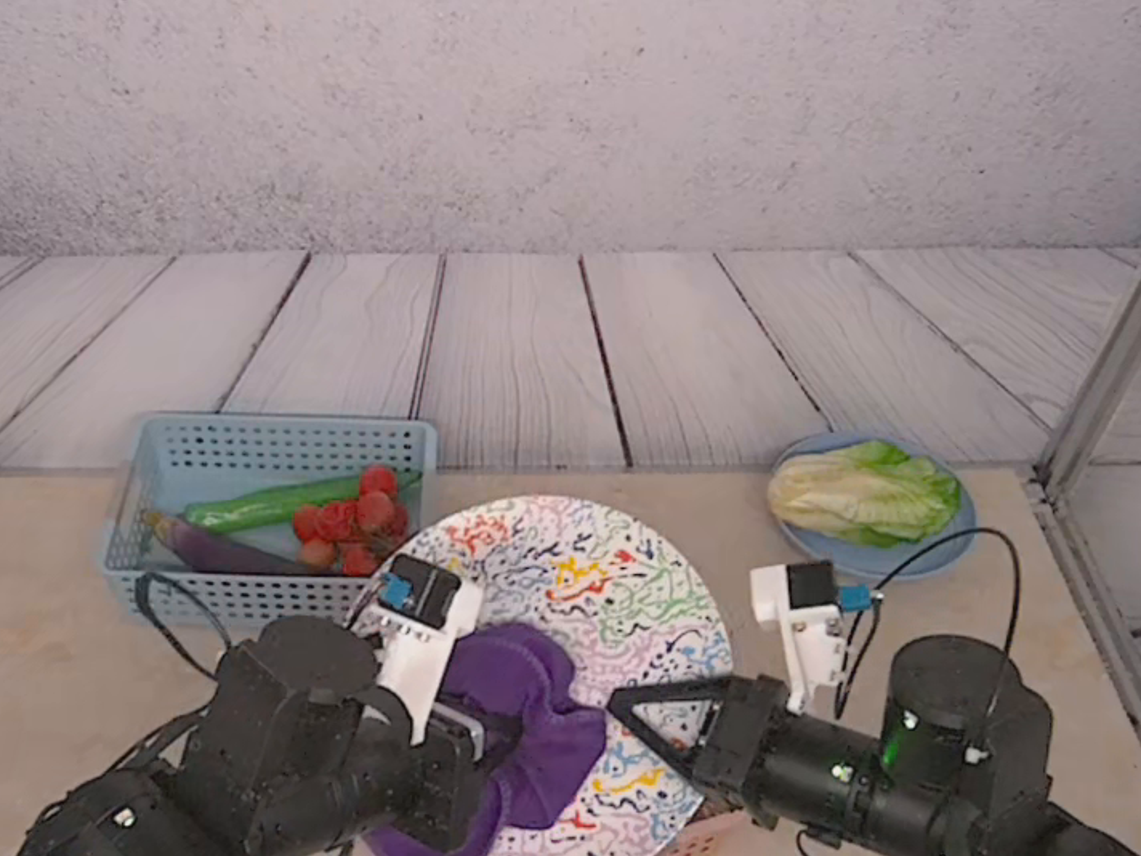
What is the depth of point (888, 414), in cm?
122.8
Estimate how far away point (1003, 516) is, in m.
1.209
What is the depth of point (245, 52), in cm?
94.5
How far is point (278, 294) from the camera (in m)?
1.111
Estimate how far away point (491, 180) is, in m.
1.033
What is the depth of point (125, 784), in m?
0.549
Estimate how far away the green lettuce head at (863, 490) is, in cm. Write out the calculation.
Edge pixels: (771, 467), (955, 513)
Real size ≈ 17.7 cm
Size in pixels = sqrt((955 - 771)^2 + (513 - 467)^2) = 190 px
Focal length ≈ 1210 px
Distance = focal length * real size / size in pixels = 1210 * 17.7 / 190 = 112.7 cm
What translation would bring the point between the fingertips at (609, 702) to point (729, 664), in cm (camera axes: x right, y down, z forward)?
6.6, -2.4, -1.6
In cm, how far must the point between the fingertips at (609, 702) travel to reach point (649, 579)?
8.1
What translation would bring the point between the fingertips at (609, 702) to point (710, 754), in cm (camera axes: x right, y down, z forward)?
3.9, 1.7, -8.2
